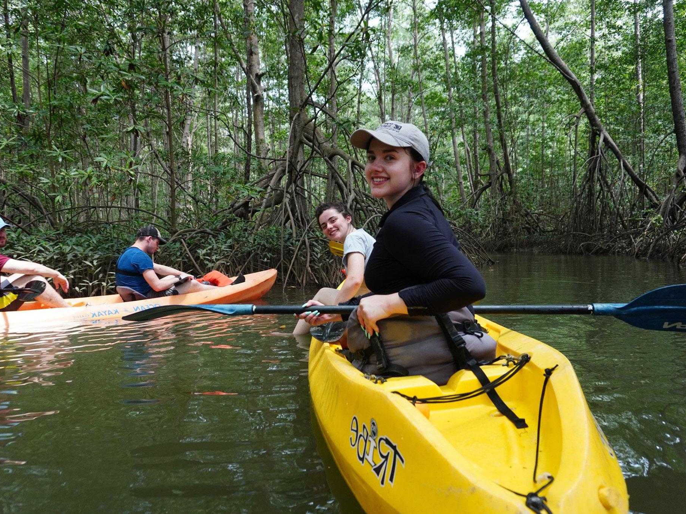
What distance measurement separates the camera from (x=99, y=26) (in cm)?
729

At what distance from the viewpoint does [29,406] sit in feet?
8.65

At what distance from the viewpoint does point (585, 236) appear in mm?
12094

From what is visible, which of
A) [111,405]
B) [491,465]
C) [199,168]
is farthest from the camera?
[199,168]

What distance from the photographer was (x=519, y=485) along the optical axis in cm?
126

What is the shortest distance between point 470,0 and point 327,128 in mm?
4497

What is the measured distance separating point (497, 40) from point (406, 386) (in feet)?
61.0

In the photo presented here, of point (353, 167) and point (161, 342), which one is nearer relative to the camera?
point (161, 342)

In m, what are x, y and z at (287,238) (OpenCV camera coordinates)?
(-0.97, -0.32, 8.28)

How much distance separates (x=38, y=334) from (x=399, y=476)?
4.46m

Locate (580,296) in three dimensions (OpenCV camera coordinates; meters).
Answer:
(2.97, 0.49, 6.05)

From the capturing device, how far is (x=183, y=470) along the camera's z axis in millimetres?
1903

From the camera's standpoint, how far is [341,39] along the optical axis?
15.7 m

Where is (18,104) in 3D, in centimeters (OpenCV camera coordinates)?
(-488, -230, 703)

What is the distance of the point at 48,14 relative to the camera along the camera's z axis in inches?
297

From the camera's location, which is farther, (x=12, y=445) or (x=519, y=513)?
(x=12, y=445)

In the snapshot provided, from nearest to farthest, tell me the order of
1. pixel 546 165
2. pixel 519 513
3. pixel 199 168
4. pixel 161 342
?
pixel 519 513 → pixel 161 342 → pixel 199 168 → pixel 546 165

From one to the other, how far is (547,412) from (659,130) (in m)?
14.3

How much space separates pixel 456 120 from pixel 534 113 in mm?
7184

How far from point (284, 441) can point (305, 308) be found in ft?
2.07

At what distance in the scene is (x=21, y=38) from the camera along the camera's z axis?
1071 centimetres

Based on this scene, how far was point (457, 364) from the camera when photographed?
198 centimetres

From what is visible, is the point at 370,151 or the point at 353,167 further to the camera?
the point at 353,167
